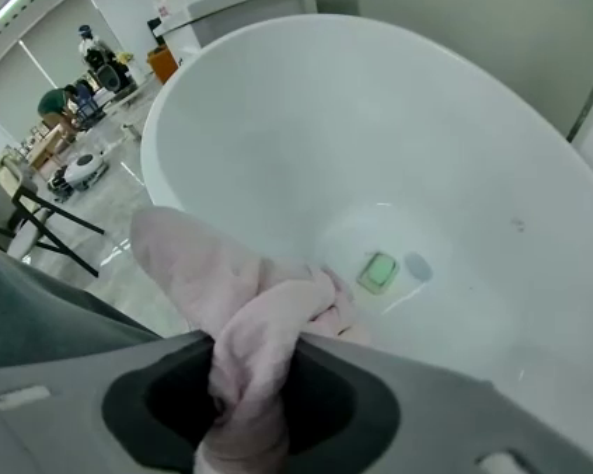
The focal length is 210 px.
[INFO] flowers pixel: No flowers in view
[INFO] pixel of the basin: (428, 126)
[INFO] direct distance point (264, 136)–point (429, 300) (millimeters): 694
